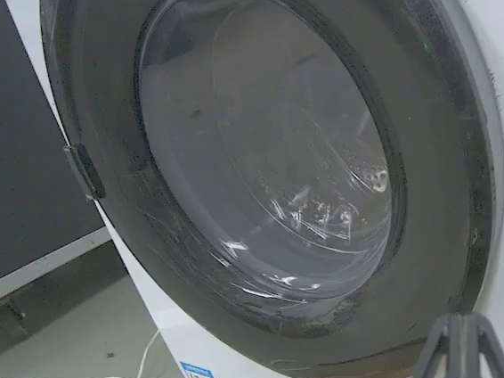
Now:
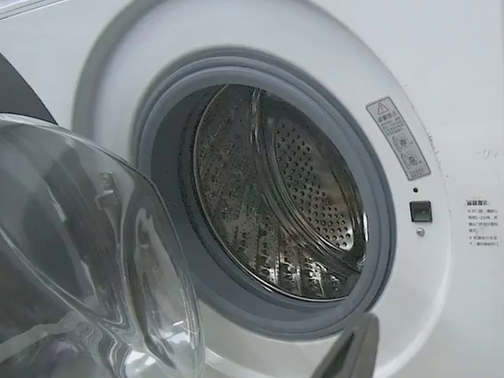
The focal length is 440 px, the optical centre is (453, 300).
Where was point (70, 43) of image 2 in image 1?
out of view
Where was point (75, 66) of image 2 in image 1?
out of view
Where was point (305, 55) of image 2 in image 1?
out of view
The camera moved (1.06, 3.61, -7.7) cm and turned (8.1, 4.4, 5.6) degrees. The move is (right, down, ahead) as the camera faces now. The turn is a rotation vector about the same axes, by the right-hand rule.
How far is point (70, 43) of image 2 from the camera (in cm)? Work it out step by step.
Match in image 1: out of view, so can't triangulate
Depth by eye ≈ 45.0 cm
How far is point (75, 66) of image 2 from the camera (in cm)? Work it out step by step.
Match in image 1: out of view, so can't triangulate
Depth by eye ≈ 46.3 cm
